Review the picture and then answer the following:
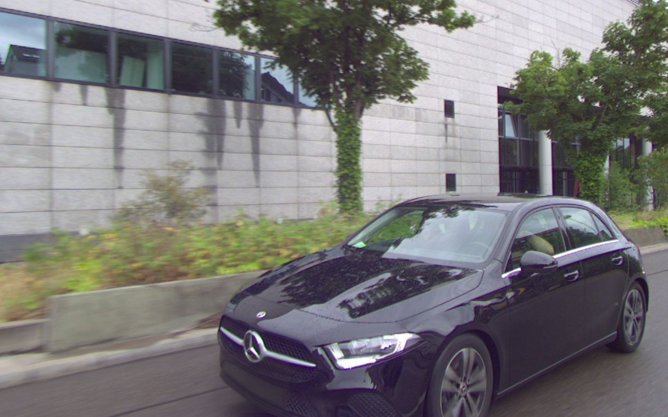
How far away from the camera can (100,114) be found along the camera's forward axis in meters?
13.6

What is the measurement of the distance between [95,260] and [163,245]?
31.3 inches

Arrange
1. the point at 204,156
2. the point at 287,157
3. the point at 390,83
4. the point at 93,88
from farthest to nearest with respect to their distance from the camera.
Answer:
the point at 287,157 > the point at 204,156 > the point at 93,88 > the point at 390,83

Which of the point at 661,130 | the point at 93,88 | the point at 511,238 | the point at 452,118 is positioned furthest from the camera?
the point at 661,130

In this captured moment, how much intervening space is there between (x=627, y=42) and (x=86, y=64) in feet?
60.3

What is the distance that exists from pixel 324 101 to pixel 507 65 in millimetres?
16250

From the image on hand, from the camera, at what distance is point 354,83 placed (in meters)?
12.2

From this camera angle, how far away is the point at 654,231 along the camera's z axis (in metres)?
13.7

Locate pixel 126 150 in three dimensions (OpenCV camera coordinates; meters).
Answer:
(-5.43, -1.45, 14.04)

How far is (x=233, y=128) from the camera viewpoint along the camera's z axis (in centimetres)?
1619

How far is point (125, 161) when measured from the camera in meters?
14.1

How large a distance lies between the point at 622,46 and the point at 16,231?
2048cm

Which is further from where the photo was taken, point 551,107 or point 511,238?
point 551,107

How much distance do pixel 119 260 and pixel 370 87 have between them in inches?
323

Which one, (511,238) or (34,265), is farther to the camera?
(34,265)

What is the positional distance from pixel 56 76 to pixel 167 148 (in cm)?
324

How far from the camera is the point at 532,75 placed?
793 inches

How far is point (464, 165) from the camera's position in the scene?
23.8 metres

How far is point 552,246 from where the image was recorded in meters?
4.41

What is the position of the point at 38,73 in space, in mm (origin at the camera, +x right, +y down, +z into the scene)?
(-7043, -3082, 12642)

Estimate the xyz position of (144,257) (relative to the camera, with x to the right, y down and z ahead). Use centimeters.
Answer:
(-187, 47, 539)

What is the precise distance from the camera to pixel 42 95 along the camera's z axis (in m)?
12.7

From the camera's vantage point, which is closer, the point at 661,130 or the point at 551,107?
the point at 551,107
